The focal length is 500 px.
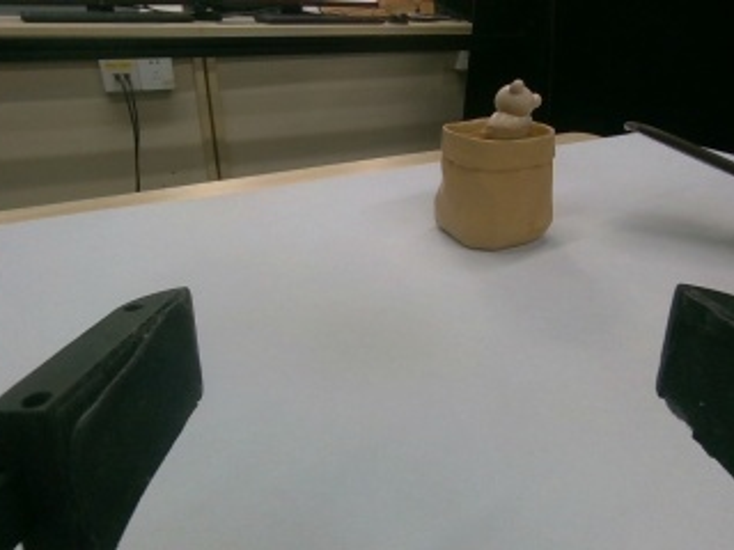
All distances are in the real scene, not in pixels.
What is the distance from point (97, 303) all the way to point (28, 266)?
0.246 ft

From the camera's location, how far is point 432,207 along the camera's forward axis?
1.353 ft

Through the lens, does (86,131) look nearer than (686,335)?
No

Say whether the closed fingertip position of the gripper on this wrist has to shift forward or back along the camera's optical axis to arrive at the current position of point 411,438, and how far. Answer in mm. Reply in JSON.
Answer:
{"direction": "forward", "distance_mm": 88}

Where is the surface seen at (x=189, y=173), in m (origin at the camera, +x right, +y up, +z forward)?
(-0.526, 0.303, 1.488)

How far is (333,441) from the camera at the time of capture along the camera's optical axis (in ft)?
0.656

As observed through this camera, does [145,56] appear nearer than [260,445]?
No

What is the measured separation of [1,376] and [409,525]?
195 mm

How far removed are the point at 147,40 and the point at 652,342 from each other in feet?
4.425

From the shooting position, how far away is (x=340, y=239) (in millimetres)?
357

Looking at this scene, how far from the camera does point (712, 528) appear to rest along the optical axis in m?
0.167

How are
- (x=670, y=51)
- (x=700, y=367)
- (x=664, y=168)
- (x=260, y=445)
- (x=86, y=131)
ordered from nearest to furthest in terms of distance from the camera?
1. (x=700, y=367)
2. (x=260, y=445)
3. (x=664, y=168)
4. (x=670, y=51)
5. (x=86, y=131)

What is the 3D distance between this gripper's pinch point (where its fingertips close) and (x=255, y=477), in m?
0.111

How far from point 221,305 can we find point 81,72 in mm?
1260

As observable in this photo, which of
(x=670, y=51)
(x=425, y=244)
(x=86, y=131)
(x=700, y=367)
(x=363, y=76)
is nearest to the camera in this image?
(x=700, y=367)

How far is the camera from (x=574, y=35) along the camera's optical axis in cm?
119.3

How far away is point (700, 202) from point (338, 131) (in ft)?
4.389

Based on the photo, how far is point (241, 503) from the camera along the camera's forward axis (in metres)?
0.175

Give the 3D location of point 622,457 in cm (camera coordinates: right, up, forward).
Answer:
(10.1, -7.2, 19.3)

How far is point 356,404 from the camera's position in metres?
0.217

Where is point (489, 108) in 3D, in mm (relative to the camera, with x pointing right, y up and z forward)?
(374, 506, 1505)

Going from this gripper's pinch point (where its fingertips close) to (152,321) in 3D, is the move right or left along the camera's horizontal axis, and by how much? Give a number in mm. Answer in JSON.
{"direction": "left", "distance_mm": 47}

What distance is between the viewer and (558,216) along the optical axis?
0.402m

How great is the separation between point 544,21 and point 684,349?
140.7 cm

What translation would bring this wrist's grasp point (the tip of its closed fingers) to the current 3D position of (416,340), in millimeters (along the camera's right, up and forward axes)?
(13, -26, 145)

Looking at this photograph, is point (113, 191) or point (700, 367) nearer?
point (700, 367)

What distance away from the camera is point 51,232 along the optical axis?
35.8 centimetres
